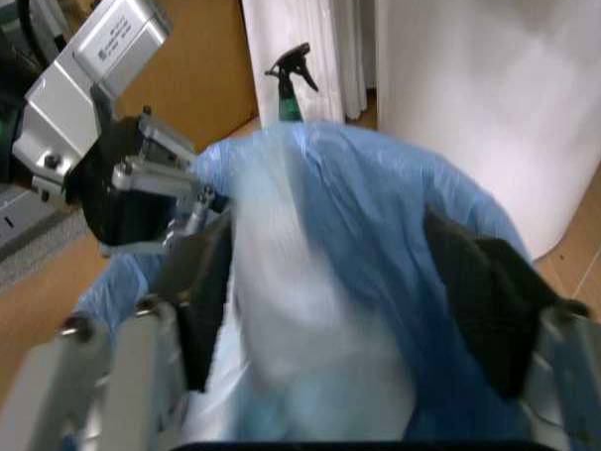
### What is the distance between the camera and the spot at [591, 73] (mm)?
348 millimetres

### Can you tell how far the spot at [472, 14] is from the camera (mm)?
349 millimetres

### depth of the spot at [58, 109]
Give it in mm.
142 millimetres

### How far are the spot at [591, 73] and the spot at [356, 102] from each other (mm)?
512 millimetres

